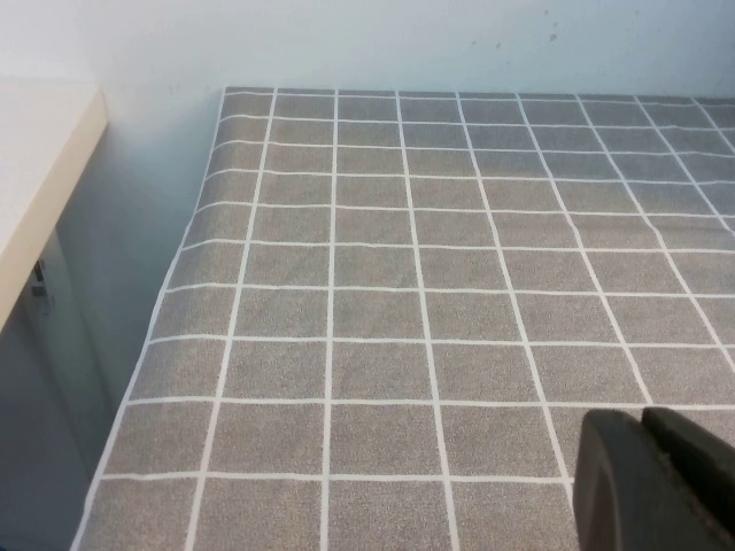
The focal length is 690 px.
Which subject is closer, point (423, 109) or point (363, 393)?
point (363, 393)

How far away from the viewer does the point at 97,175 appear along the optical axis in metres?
0.632

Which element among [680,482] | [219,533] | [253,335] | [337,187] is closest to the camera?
[680,482]

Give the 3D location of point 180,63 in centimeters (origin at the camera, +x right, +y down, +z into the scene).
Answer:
(-14.9, -18.2, 57.3)

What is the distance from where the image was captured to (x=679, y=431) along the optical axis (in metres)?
0.100

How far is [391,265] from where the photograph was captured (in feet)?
1.340

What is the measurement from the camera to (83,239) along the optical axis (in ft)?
2.215

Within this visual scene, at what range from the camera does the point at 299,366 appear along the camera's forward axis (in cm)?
34.2

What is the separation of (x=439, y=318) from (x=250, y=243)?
0.129 m

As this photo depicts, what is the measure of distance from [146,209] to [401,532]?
0.474 m

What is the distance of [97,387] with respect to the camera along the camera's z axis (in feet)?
2.453

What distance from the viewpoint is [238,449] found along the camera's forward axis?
30.2 cm

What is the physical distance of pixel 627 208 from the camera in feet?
1.513

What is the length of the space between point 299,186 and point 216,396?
0.642 ft

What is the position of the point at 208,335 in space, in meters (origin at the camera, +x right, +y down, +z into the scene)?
(-0.080, 0.026, 0.359)

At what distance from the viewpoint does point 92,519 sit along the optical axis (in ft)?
0.898

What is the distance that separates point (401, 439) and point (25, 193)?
31.0 cm

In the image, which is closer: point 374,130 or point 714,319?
point 714,319

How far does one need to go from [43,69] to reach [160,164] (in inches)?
4.66

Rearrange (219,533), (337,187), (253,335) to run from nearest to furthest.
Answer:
(219,533), (253,335), (337,187)

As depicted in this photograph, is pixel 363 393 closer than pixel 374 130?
Yes

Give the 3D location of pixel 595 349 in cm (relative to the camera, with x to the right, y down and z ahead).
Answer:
(11.8, 3.3, 35.5)

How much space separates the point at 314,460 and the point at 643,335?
186mm
